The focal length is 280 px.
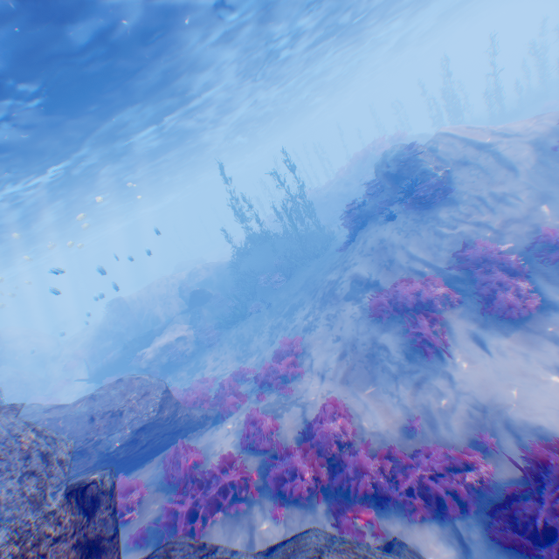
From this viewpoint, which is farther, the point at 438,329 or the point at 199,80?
the point at 199,80

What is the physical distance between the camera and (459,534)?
4.80 meters

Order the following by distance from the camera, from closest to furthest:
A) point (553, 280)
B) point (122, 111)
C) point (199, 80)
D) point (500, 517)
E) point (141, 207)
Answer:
point (500, 517) < point (553, 280) < point (122, 111) < point (199, 80) < point (141, 207)

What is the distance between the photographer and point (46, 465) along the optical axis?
14.2 ft

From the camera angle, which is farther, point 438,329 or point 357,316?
point 357,316

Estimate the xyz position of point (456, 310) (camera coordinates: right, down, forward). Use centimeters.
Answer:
(530, 93, 838)

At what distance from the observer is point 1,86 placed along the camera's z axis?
9016 millimetres

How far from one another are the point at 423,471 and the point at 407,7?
3275 cm

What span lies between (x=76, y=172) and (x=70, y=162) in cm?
218

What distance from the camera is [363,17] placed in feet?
65.9

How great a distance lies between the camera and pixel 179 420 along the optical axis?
982cm

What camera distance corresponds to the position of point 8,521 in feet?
11.5

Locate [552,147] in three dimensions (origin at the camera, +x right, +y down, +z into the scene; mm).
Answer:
(9171, -4446, 9391)

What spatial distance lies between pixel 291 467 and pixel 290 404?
2540mm

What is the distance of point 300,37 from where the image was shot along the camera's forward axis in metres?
17.5

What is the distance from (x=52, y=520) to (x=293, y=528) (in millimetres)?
4156

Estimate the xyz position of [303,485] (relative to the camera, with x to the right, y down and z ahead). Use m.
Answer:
(0.51, 4.40, 5.98)

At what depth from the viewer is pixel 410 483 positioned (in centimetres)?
556

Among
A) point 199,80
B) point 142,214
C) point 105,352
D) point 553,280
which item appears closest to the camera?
point 553,280

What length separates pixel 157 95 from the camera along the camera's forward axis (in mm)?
14953

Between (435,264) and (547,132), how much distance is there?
6006 mm

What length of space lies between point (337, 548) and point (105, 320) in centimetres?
2978

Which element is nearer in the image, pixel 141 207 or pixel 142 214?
pixel 141 207
